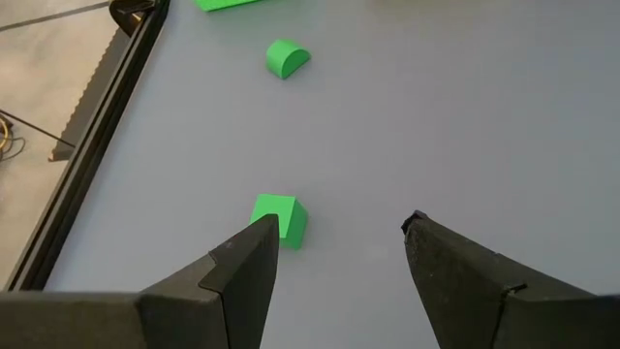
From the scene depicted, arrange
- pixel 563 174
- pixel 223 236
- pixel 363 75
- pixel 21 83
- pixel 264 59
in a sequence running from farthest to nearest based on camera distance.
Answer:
pixel 21 83 > pixel 264 59 > pixel 363 75 > pixel 223 236 > pixel 563 174

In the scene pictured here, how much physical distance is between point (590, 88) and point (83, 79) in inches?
105.68

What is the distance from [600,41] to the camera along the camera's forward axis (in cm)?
23.9

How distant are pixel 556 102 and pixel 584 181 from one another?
2.55 inches

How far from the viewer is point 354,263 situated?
0.22 metres

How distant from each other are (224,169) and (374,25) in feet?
0.68

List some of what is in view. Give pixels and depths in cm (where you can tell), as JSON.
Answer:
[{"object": "green half-round block", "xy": [287, 58], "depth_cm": 30.4}, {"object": "green cube", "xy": [281, 219]}]

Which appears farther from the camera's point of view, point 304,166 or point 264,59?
point 264,59

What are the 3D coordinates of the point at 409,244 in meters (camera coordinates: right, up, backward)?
(0.031, -0.021, -0.100)

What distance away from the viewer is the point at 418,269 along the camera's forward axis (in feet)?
0.31

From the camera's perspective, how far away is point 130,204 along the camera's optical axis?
300mm

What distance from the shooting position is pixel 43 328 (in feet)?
0.12

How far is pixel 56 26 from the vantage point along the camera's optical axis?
267.1cm

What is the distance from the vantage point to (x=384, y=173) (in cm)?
24.0

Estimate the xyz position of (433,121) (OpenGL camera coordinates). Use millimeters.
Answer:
(96, 44, -248)

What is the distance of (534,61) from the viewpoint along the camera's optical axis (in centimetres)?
24.7

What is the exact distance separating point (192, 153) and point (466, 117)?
0.810 ft

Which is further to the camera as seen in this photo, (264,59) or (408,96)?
(264,59)
